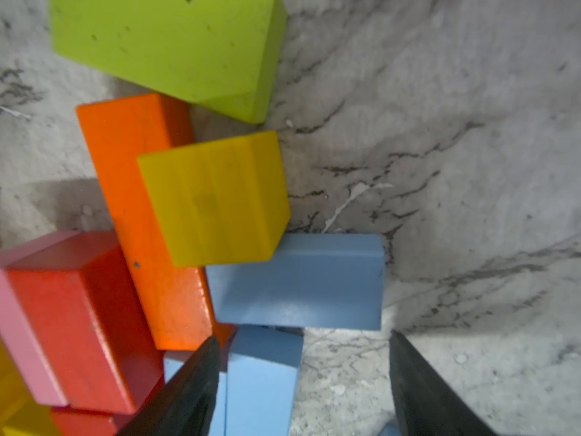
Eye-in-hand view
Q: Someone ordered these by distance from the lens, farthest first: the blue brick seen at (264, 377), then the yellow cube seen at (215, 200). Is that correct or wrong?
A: correct
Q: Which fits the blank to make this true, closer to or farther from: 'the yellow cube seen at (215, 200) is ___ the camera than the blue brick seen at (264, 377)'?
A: closer to
